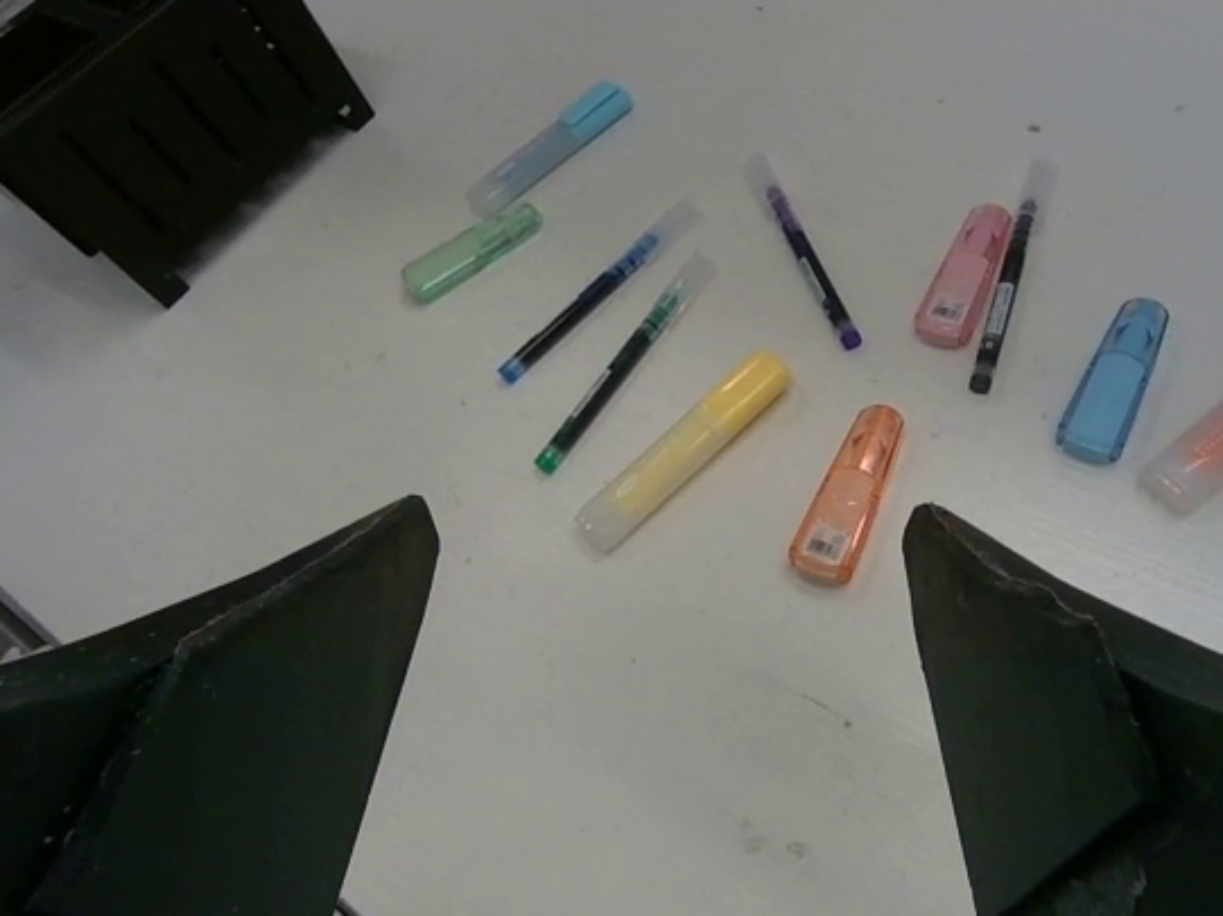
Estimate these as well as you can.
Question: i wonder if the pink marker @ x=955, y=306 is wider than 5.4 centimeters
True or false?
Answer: false

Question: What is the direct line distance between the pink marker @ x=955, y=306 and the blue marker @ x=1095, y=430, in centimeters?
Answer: 8.6 centimeters

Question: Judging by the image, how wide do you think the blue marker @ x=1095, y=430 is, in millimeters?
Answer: 24 millimeters

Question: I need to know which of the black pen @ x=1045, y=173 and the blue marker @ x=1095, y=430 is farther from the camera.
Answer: the black pen

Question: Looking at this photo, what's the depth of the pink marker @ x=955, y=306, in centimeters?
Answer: 40.9 centimeters

